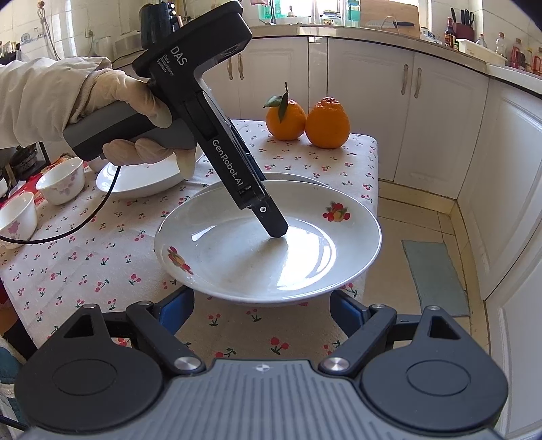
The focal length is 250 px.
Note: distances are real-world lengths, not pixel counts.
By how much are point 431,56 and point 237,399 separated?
1.206 m

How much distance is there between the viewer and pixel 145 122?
0.565 feet

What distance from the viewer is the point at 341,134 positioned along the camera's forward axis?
1.286 feet

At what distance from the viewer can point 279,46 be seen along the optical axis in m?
0.918

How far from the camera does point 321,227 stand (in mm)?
199

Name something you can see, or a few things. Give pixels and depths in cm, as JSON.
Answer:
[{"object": "plate", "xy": [237, 257], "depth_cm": 18.0}, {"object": "oranges", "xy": [310, 121], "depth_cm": 40.3}]

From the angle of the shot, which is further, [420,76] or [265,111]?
[265,111]

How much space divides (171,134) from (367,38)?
102.0cm

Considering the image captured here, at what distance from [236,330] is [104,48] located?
82.35 inches

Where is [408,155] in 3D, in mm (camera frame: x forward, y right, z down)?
(1014, 695, -364)

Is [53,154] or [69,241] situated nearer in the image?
[69,241]

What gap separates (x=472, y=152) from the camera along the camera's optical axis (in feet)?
2.731

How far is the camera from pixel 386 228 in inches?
41.20

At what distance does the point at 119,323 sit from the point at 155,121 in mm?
151

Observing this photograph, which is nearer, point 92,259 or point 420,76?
point 92,259

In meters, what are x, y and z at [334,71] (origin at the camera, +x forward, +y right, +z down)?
(0.910, 0.318, -0.706)

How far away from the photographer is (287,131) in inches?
16.88

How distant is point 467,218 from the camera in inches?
33.99
